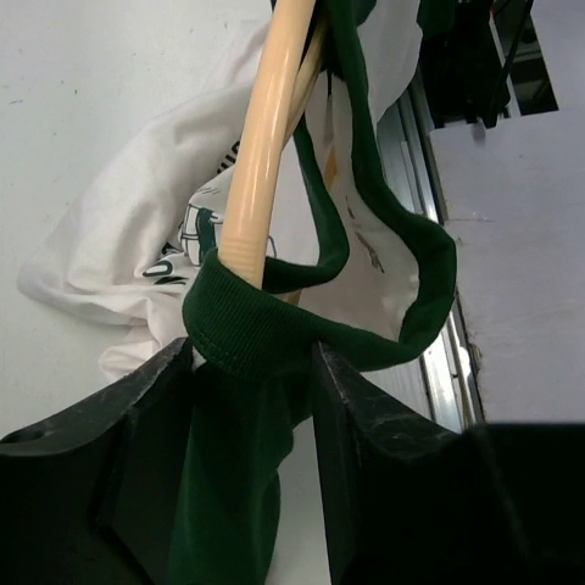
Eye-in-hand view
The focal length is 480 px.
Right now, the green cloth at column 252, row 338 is 1.9 cm from the gripper tips.
